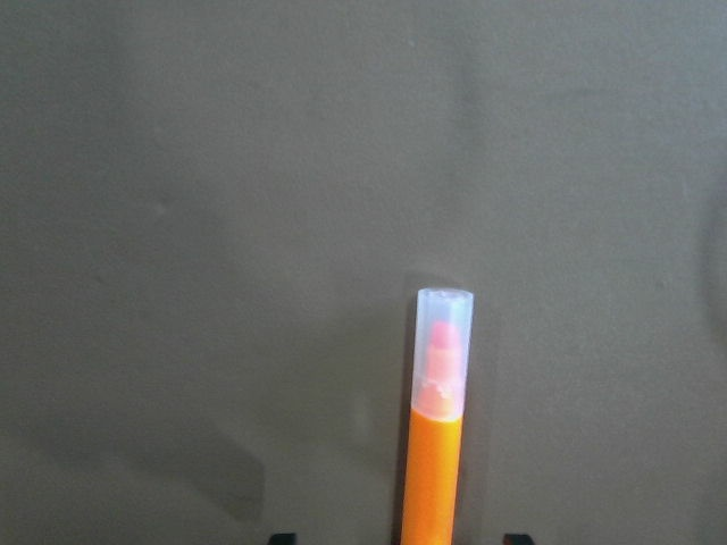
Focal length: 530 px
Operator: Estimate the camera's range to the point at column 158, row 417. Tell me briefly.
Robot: In camera coordinates, the point at column 158, row 417 has a depth of 16.1 cm.
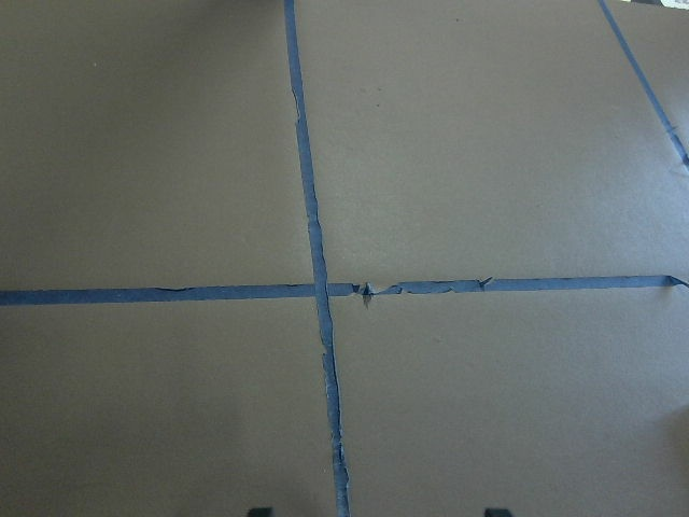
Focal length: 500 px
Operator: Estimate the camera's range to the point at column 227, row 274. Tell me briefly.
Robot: In camera coordinates, the point at column 227, row 274 has a depth of 35.4 cm.
